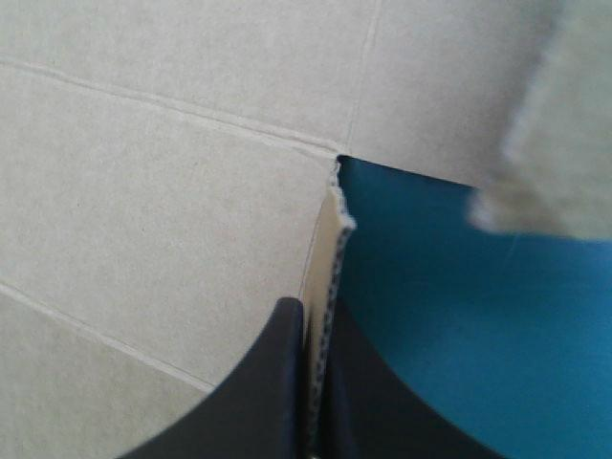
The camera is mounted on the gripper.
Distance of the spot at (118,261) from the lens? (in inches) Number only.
8.4
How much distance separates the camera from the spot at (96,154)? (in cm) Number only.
21.2
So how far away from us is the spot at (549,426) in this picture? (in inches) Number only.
6.0
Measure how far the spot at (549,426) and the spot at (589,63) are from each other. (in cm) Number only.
11.3
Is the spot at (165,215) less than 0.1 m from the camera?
No
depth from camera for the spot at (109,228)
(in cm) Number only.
21.5
